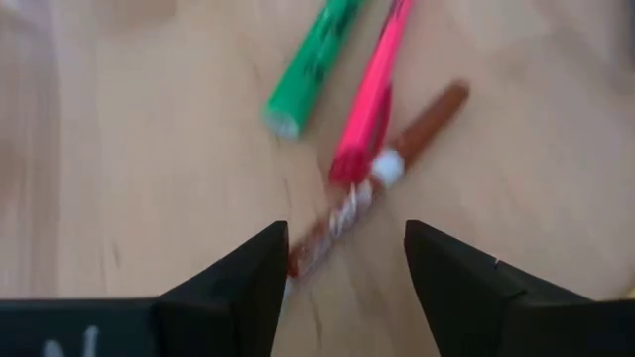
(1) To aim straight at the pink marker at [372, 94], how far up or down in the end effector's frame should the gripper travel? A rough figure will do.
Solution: Up: 4 cm.
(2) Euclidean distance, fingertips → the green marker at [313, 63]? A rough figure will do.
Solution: Approx. 8 cm.
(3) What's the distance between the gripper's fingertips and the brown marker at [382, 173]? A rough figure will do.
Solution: Approx. 3 cm.
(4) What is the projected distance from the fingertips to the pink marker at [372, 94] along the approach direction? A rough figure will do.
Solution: Approx. 4 cm.
